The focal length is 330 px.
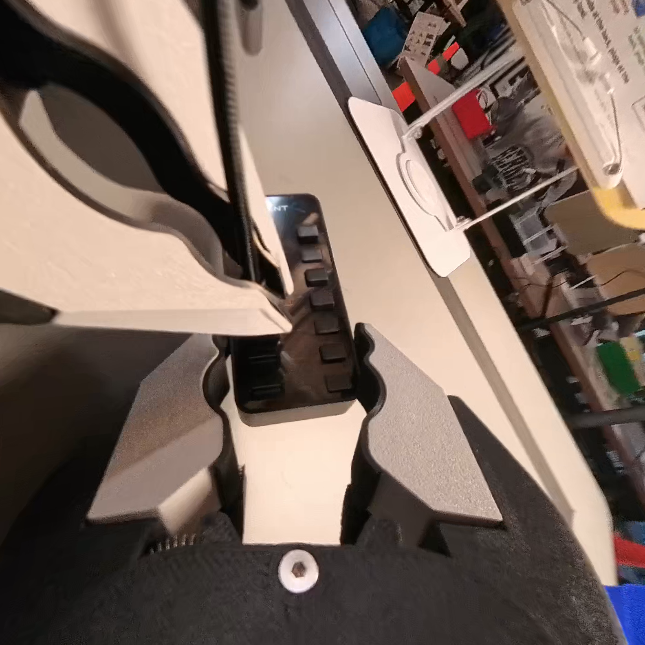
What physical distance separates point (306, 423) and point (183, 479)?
122 millimetres

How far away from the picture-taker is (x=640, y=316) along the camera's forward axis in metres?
2.27

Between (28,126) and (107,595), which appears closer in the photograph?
(107,595)

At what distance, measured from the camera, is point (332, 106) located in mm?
357

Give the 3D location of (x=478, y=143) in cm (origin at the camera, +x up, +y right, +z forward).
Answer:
(93.4, 81.5, 189.1)

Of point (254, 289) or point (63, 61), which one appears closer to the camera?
point (63, 61)

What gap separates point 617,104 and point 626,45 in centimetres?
4.7

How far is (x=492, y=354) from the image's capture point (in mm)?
423

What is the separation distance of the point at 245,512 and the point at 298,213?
0.14 metres

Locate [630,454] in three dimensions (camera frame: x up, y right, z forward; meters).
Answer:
(-0.599, 1.358, 1.527)

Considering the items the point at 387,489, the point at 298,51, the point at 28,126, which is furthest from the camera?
the point at 298,51

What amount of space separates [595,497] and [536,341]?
125.2 cm

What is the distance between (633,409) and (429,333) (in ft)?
1.37

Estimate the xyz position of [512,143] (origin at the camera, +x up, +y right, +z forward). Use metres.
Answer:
(0.975, 1.036, 1.985)

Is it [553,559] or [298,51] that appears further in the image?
[298,51]

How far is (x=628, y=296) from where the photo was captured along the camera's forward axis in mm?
1287

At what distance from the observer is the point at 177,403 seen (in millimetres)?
82

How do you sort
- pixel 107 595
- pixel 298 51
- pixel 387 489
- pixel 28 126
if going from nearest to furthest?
1. pixel 107 595
2. pixel 387 489
3. pixel 28 126
4. pixel 298 51

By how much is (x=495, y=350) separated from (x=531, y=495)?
0.41 meters

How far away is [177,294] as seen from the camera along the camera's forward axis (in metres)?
0.07

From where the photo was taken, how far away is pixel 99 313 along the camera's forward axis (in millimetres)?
58

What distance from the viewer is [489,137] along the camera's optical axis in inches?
80.07

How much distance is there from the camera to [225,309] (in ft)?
0.26
